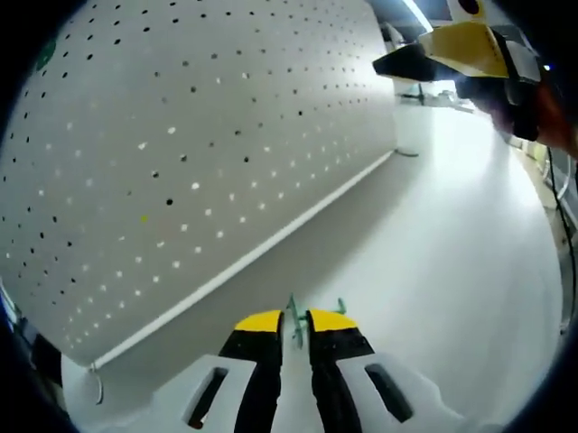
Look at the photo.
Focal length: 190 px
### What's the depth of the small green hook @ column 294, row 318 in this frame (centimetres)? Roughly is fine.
Maybe 14 cm.

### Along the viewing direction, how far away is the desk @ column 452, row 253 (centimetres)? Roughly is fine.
That's 14 cm.

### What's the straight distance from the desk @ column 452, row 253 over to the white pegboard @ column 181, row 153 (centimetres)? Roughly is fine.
26 cm or so.

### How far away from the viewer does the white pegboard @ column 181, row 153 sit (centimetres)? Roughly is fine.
The camera is 12 cm from the white pegboard @ column 181, row 153.

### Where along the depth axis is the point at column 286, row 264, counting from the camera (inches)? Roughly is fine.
It's about 7 in away.

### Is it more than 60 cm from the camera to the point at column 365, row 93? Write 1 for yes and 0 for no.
0

